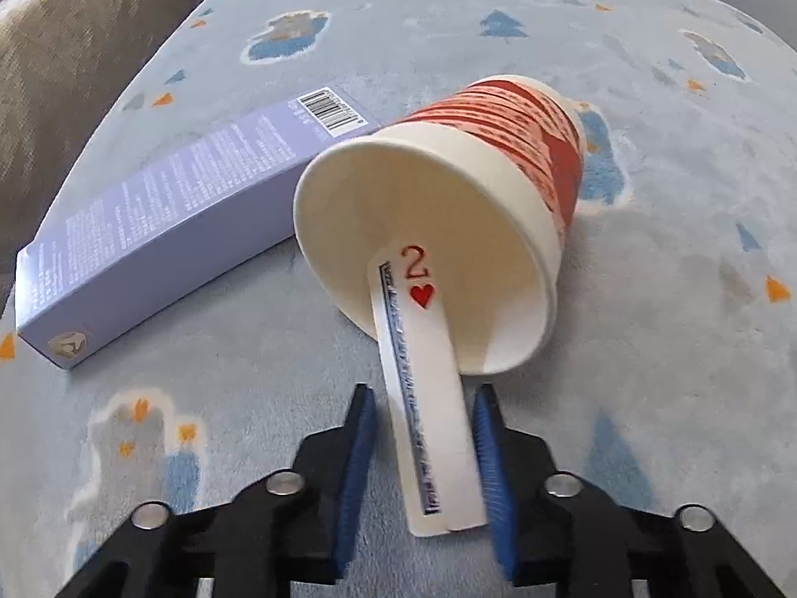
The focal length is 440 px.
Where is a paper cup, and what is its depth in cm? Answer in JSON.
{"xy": [477, 177], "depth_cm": 8.0}
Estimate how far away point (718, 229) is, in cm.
16.8
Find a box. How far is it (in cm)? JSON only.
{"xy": [97, 271], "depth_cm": 11.4}
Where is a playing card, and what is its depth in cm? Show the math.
Position in the image: (425, 394)
Endpoints: (387, 393), (460, 380)
Size in pixels = √((460 - 387)² + (393 - 380)²) = 74 px
True size ≈ 1.9 cm
Depth = focal length · true size / size in pixels = 440 · 1.9 / 74 = 11.3 cm
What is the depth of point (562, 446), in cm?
12.0
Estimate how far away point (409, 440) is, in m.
0.111
